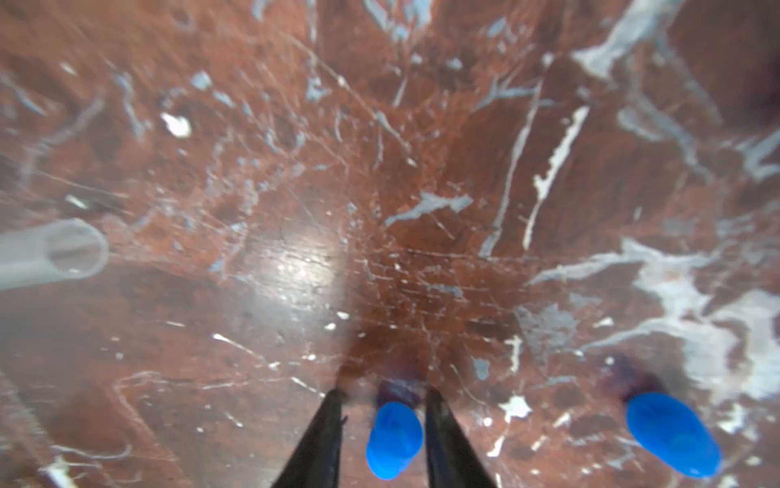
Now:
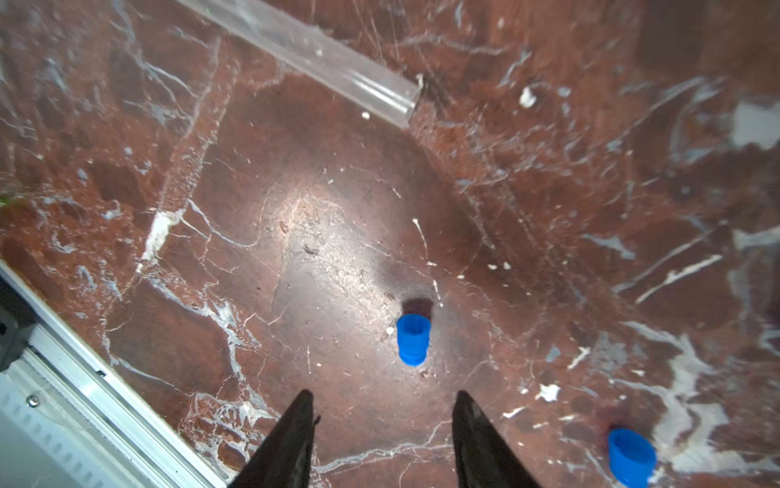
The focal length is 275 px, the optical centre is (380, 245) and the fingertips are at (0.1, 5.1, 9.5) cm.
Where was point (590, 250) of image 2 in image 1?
[411, 232]
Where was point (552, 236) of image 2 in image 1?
[356, 250]
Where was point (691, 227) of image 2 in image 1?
[509, 103]
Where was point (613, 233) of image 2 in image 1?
[418, 192]
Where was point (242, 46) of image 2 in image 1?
out of view
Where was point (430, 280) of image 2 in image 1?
[289, 380]
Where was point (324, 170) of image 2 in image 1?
[103, 350]
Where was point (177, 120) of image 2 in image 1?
out of view
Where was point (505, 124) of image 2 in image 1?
[187, 173]
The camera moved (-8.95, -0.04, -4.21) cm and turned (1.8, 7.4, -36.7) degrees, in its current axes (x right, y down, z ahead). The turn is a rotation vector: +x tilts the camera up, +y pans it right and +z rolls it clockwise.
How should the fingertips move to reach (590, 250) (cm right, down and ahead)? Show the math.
In image 1: (411, 232)
Lens distortion: small
Without the rotation = (411, 232) rotated by (-1.8, -7.4, 36.7) degrees = (377, 250)
Parallax in x = 377 − 590 = -213 px
Pixels from centre = 377 − 380 = -3 px
Depth = (focal length × move right − pixels from centre × move ahead) ÷ parallax = (275 × (-8.95) − (-3) × (-4.21)) ÷ (-213) = (-2461.25 − 12.63) ÷ (-213) = -2473.88 ÷ (-213) = 11.6 cm
Right of the camera = (x − centre x) × depth ÷ focal length = (590 − 380) × 11.6 ÷ 275 = 8.9 cm
Down from the camera = (y − centre y) × depth ÷ focal length = (250 − 245) × 11.6 ÷ 275 = 0.2 cm
From the fingertips = (right, down, depth) − fingertips = (8.9, 0.2, 11.6) − (0.1, 5.1, 9.5) = (8.8, -4.9, 2.1) cm
Is that point where the fingertips would close? no
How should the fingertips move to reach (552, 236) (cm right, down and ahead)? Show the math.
In image 1: (356, 250)
Lens distortion: small
Without the rotation = (356, 250) rotated by (-1.8, -7.4, 36.7) degrees = (321, 231)
Parallax in x = 321 − 552 = -231 px
Pixels from centre = 321 − 380 = -59 px
Depth = (focal length × move right − pixels from centre × move ahead) ÷ parallax = (275 × (-8.95) − (-59) × (-4.21)) ÷ (-231) = (-2461.25 − 248.39) ÷ (-231) = -2709.64 ÷ (-231) = 11.7 cm
Right of the camera = (x − centre x) × depth ÷ focal length = (552 − 380) × 11.7 ÷ 275 = 7.3 cm
Down from the camera = (y − centre y) × depth ÷ focal length = (236 − 245) × 11.7 ÷ 275 = -0.4 cm
From the fingertips = (right, down, depth) − fingertips = (7.3, -0.4, 11.7) − (0.1, 5.1, 9.5) = (7.2, -5.5, 2.2) cm
Is that point where the fingertips would close? no
